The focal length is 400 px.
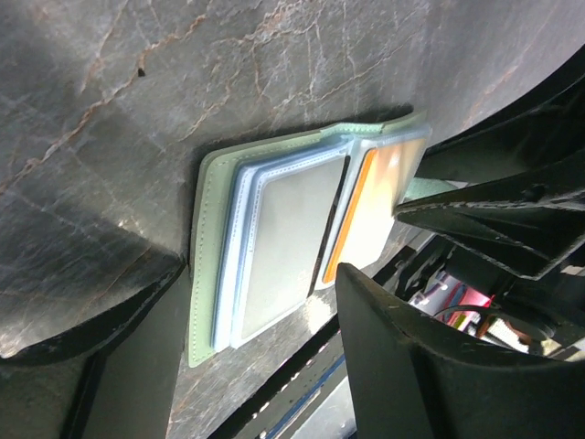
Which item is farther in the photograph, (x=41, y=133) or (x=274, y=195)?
(x=274, y=195)

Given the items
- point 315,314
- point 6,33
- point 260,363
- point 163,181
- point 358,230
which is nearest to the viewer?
point 6,33

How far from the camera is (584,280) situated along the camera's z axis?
0.365 metres

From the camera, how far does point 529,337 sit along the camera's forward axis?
0.396m

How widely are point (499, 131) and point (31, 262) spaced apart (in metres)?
0.215

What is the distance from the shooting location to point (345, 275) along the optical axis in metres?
0.129

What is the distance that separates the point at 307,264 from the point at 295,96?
0.279 feet

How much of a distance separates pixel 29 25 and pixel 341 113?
0.126 metres

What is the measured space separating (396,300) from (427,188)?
0.182 meters

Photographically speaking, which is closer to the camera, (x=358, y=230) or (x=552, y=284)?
(x=358, y=230)

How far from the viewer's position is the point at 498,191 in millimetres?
191

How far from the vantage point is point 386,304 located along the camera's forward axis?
0.103 meters

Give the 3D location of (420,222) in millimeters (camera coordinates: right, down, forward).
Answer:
(74, 2, 234)

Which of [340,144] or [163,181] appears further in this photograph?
[340,144]

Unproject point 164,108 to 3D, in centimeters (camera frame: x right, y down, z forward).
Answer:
(-3.6, -3.1, 10.9)

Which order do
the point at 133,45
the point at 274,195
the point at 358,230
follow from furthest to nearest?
1. the point at 358,230
2. the point at 274,195
3. the point at 133,45

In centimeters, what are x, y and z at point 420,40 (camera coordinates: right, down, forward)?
(6.2, -8.7, 19.6)

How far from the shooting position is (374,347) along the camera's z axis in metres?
0.095

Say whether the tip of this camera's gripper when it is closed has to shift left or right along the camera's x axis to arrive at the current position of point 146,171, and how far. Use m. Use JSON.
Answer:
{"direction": "left", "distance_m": 0.031}

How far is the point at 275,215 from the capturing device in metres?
0.158

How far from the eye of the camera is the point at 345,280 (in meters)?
0.131

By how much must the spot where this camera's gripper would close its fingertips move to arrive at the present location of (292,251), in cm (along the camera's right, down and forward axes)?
(1.2, -0.5, 3.3)

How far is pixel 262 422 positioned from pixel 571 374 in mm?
307

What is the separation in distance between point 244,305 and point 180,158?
0.257ft

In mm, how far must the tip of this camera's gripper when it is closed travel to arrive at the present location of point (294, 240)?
33

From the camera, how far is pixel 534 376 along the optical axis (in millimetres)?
45

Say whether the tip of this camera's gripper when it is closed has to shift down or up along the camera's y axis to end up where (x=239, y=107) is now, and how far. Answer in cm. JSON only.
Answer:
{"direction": "up", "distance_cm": 5.6}
